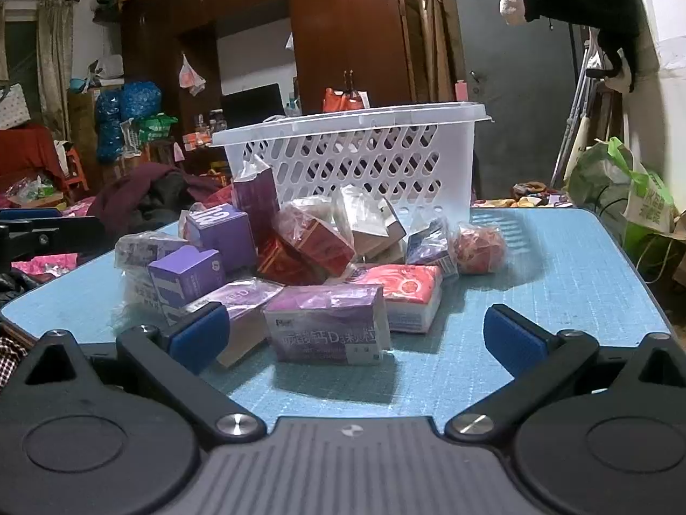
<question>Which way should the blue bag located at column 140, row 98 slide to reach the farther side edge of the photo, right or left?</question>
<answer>right</answer>
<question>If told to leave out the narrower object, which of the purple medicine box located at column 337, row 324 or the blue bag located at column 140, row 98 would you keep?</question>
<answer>the blue bag</answer>
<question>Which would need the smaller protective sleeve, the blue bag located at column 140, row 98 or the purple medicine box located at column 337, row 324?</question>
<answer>the purple medicine box</answer>
